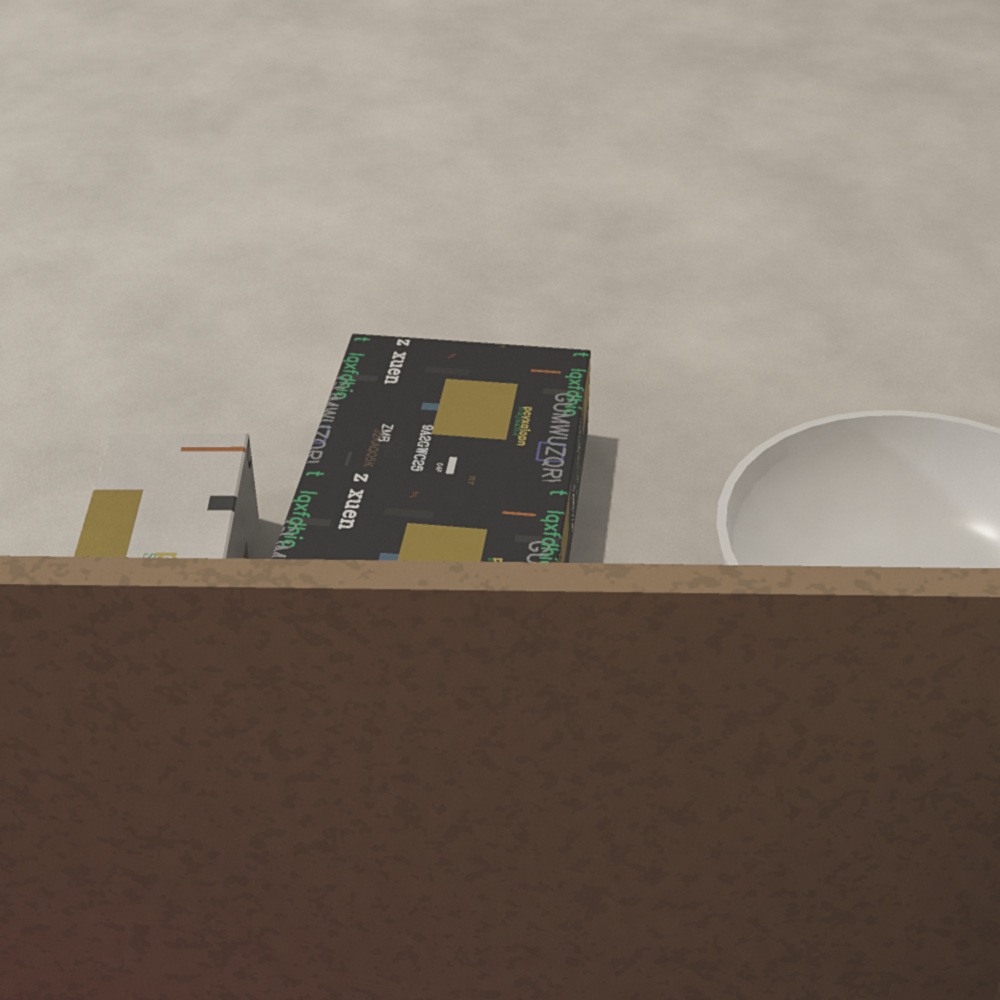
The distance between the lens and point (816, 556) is 56.1 cm.
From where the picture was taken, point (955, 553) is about 56.3 cm away.
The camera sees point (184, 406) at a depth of 63.6 cm.
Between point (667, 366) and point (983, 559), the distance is 15.4 cm.
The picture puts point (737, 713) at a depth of 24.1 cm.
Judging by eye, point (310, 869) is 26.5 cm from the camera.
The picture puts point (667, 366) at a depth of 65.7 cm.
